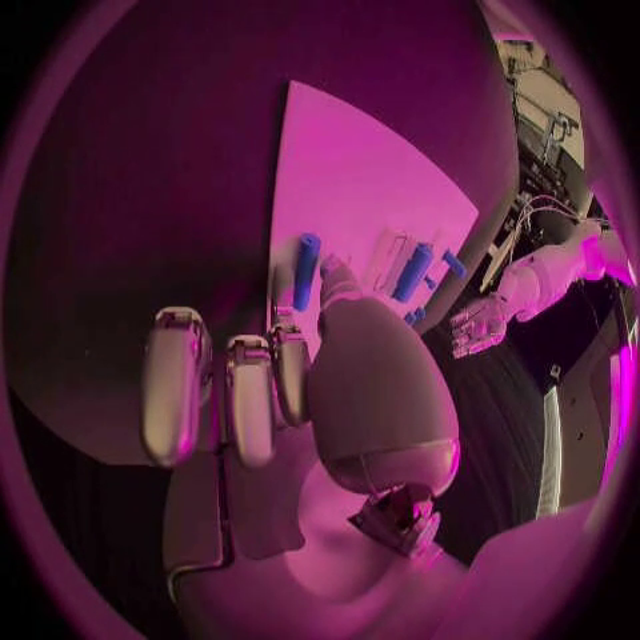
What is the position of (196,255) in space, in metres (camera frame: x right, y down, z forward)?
(-0.070, -0.030, 0.089)

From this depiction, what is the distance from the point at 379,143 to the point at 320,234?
7.0 centimetres

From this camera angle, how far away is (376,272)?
0.181m

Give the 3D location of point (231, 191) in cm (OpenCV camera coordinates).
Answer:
(-4.4, -5.4, 8.0)

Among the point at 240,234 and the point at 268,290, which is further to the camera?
the point at 268,290

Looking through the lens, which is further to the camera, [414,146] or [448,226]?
[448,226]

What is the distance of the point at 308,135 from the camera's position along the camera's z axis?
0.259 ft

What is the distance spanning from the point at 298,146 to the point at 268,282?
0.077 meters

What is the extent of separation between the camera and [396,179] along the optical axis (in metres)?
0.126

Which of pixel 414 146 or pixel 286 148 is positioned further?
pixel 414 146

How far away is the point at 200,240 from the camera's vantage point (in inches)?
3.38

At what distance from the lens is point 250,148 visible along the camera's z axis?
0.234ft

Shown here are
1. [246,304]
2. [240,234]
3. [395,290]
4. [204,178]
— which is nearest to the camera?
[204,178]

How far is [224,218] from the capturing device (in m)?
0.086

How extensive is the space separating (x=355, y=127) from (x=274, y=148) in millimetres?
53

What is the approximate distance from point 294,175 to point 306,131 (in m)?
0.022

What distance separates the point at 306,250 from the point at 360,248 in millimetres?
66

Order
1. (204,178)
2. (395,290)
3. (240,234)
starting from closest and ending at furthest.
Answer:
(204,178) → (240,234) → (395,290)

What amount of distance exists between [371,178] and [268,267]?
0.093m

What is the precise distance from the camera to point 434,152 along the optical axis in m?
0.122

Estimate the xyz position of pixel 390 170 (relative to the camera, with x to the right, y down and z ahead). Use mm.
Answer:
(59, -95, 117)

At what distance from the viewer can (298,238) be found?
0.119 meters

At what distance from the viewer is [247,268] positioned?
4.50 inches
